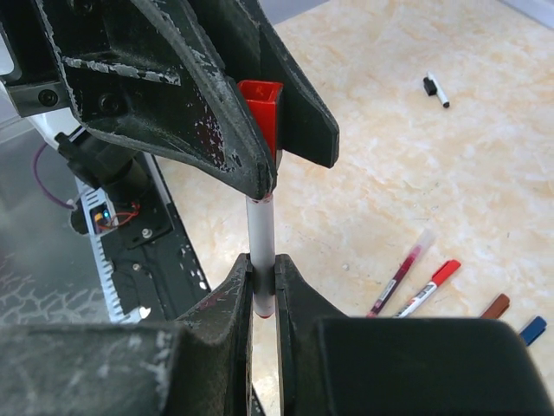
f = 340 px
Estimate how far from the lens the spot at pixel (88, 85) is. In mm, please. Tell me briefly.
Maybe 111 mm.

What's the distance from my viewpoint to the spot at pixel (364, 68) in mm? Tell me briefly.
The spot at pixel (364, 68) sits about 599 mm away.

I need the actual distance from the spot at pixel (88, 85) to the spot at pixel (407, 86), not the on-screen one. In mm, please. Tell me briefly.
I'd say 558 mm.

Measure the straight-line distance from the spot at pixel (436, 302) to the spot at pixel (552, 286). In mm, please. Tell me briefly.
Approximately 131 mm.

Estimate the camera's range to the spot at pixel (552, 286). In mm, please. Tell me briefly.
Its depth is about 384 mm.

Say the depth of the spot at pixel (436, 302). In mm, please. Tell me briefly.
About 393 mm.

